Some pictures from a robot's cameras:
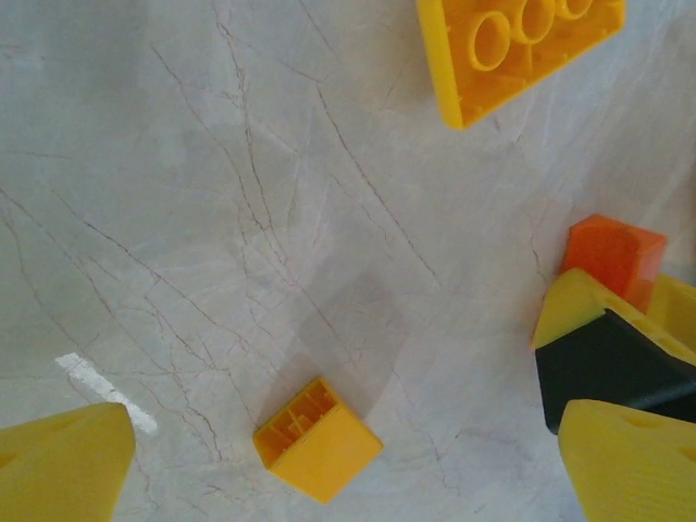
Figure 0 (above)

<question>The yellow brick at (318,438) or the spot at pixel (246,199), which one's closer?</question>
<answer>The spot at pixel (246,199) is in front.</answer>
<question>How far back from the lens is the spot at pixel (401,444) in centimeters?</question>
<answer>It's about 19.5 cm away.</answer>
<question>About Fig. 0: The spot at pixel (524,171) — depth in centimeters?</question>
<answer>Its depth is about 16.1 cm.</answer>
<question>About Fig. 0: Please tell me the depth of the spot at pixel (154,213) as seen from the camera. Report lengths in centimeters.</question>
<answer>I'd estimate 10.0 cm.</answer>
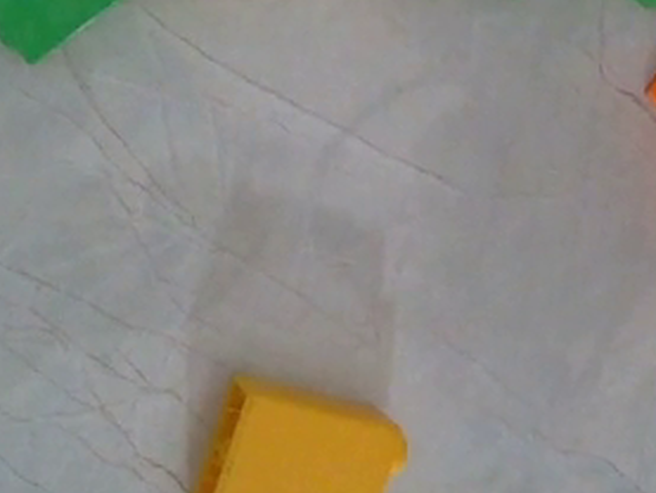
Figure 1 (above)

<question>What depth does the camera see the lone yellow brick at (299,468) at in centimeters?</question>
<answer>The lone yellow brick at (299,468) sits about 20.9 cm away.</answer>
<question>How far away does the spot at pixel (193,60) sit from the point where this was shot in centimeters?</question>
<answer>Approximately 20.4 cm.</answer>
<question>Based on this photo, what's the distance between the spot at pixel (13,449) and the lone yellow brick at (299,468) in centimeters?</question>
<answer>Around 6.0 cm, point to point.</answer>
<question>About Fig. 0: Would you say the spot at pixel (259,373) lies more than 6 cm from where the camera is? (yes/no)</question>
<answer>yes</answer>
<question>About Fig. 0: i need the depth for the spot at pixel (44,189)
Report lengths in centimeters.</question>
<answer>Roughly 8.7 cm from the viewpoint.</answer>
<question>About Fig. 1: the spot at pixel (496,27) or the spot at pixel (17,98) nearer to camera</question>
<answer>The spot at pixel (17,98) is closest.</answer>
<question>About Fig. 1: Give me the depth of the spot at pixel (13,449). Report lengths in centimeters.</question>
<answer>Roughly 20.5 cm.</answer>
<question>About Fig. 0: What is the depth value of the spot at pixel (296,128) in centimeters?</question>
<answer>10.9 cm, roughly.</answer>
